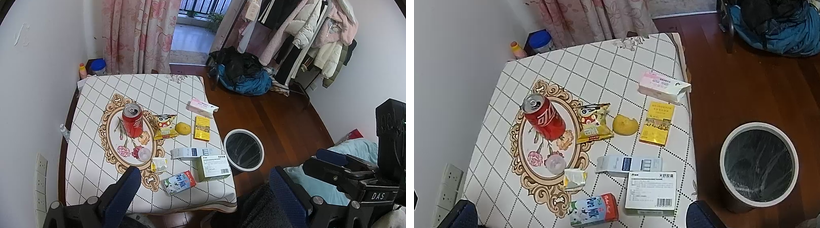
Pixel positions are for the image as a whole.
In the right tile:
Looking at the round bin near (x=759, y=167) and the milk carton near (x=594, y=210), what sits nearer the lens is the milk carton.
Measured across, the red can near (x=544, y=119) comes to 6.3 cm.
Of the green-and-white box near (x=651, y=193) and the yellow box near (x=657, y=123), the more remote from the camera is the yellow box.
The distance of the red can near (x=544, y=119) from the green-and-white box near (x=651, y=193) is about 27.0 cm.
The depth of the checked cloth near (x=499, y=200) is 56.4 cm.
